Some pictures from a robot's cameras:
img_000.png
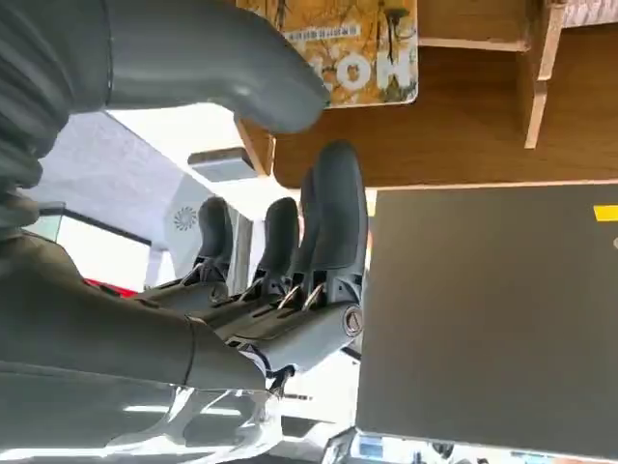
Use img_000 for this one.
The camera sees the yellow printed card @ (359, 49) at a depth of 12 centimeters.
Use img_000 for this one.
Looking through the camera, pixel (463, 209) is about 29 centimeters away.
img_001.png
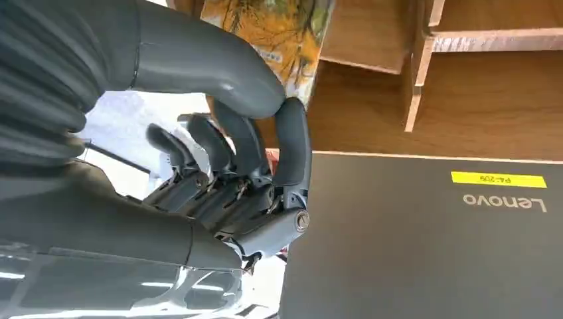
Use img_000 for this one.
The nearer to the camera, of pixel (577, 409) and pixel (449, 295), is pixel (577, 409).
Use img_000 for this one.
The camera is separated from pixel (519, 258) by 26 centimeters.
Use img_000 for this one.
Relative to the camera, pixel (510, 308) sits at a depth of 25 centimeters.
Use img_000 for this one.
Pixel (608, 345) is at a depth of 22 centimeters.
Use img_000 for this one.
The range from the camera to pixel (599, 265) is 25 centimeters.
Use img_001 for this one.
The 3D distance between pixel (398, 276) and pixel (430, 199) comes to 8 centimeters.
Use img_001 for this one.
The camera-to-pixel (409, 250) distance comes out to 24 centimeters.
